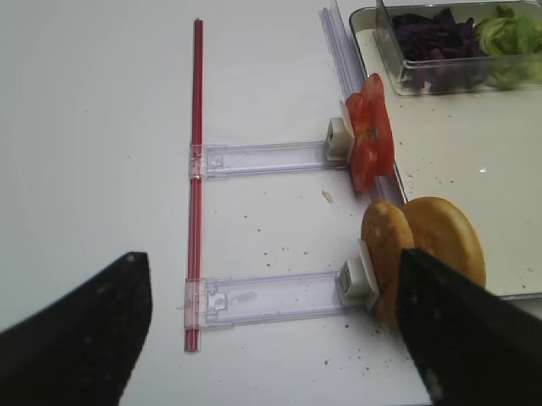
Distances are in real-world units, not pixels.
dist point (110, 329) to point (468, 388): 6.9 centimeters
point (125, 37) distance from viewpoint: 51.1 centimeters
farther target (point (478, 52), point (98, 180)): point (478, 52)
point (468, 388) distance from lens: 7.4 centimeters
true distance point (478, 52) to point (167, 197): 37.2 centimeters
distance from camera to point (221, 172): 39.9 centimeters
